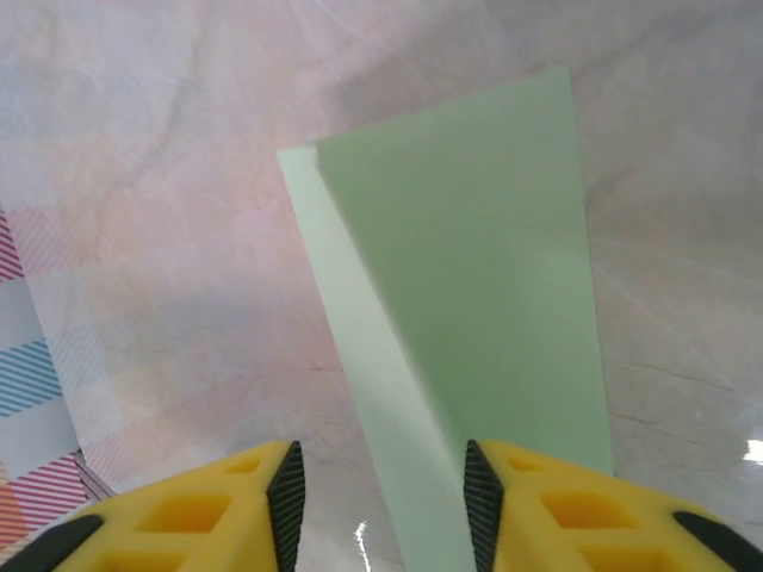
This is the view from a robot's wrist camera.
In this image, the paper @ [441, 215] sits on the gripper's right.
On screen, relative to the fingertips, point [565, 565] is lower.
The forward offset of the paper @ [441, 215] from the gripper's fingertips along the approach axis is 0.079 meters.
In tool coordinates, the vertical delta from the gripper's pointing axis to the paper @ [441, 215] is 0.027 meters up.
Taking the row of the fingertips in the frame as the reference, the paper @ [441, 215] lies above it.
